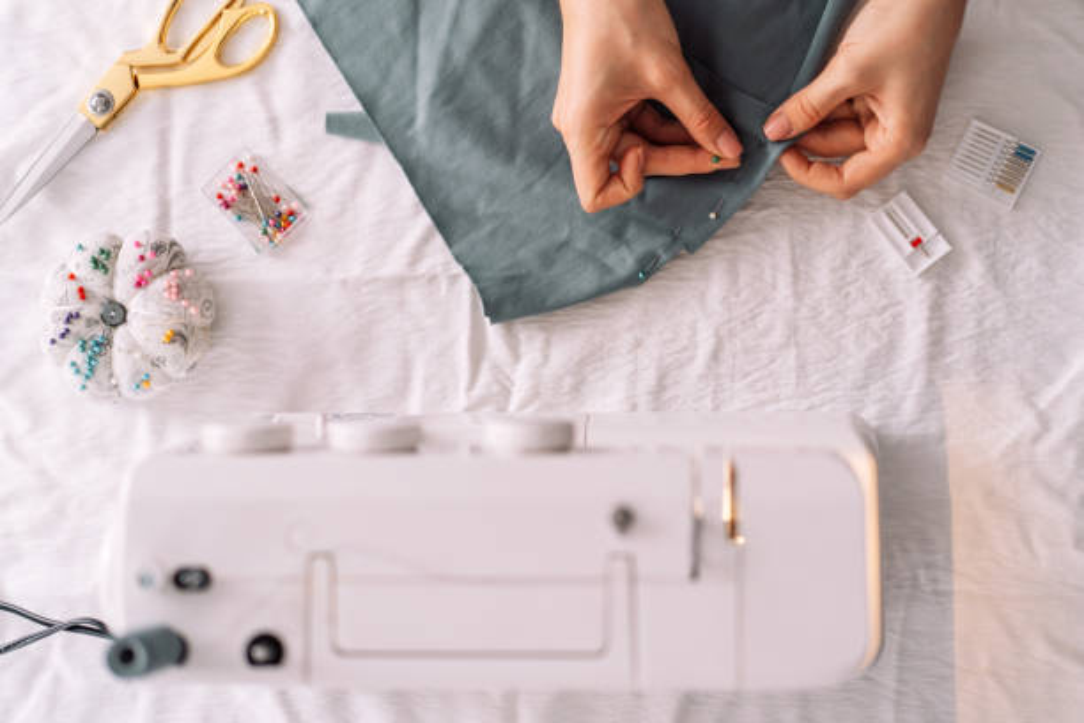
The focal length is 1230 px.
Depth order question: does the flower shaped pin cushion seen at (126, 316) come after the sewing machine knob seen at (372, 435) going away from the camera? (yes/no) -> yes
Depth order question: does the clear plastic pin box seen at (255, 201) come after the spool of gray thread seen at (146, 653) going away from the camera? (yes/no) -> yes
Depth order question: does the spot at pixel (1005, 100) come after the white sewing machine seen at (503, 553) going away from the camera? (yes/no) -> yes
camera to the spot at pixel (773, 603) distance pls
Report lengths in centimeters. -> Close to 56.7 centimeters.
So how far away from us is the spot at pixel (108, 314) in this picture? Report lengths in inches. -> The depth is 30.1 inches.
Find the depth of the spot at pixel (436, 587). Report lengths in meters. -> About 0.565 meters.
